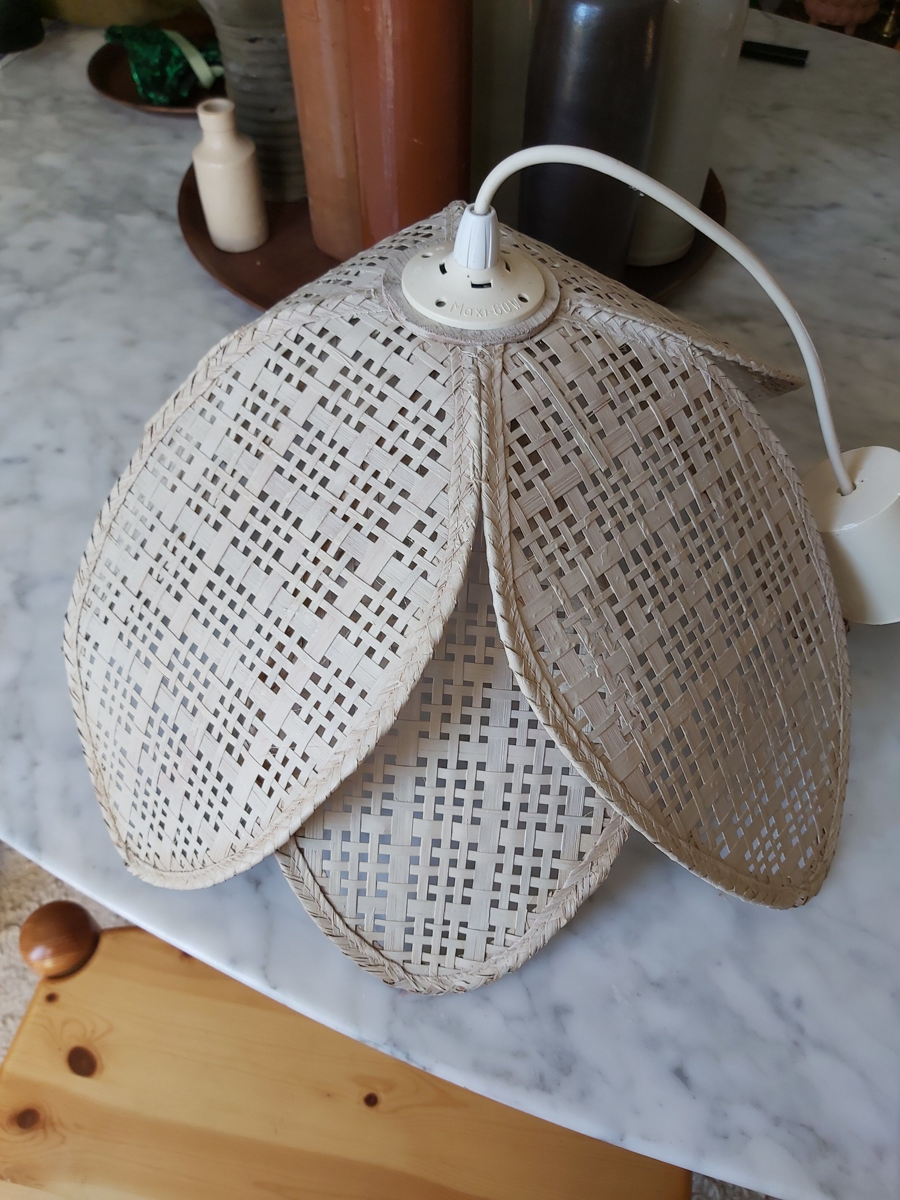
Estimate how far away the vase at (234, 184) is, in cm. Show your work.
Edges: (214, 97), (240, 252)
True size: about 12.0 cm
Size in the image = sqrt((240 - 214)^2 + (252 - 97)^2) = 157 px
Focal length: about 900 px
Distance = focal length * true size / size in the image = 900 * 12.0 / 157 = 68.8 cm
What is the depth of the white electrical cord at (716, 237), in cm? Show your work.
Edges: (475, 200), (853, 485)
True size: about 21.5 cm
Size in the image = sqrt((853 - 475)^2 + (485 - 200)^2) = 473 px
Distance = focal length * true size / size in the image = 900 * 21.5 / 473 = 40.9 cm
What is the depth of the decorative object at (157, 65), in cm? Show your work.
Edges: (105, 40), (217, 40)
True size: about 10.9 cm
Size in the image = 217 - 105 = 112 px
Distance = focal length * true size / size in the image = 900 * 10.9 / 112 = 87.6 cm
